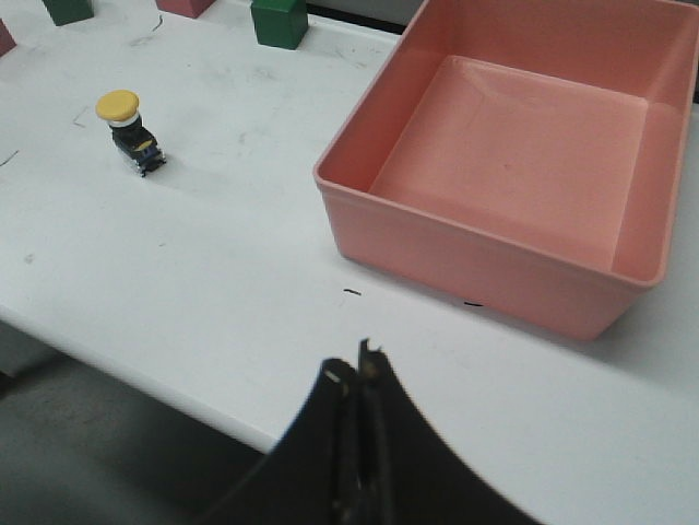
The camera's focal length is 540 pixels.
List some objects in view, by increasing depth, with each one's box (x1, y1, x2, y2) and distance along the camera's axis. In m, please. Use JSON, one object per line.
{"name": "black yellow toy figure", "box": [96, 90, 166, 176], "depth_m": 0.477}
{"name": "pink plastic bin", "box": [316, 0, 699, 339], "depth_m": 0.517}

